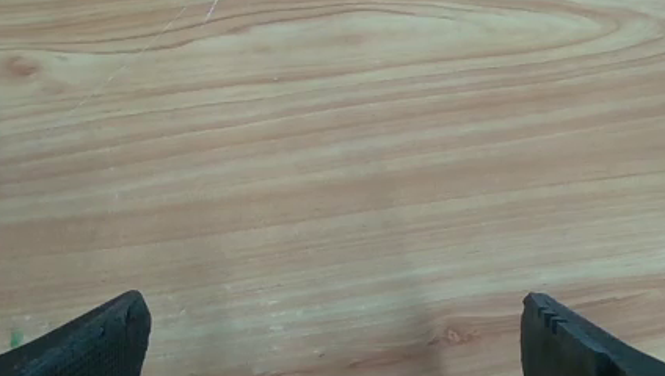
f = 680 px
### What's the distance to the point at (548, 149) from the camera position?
0.236 m

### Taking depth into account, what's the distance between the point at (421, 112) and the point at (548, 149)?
0.047 m

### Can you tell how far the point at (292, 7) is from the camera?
0.247 m

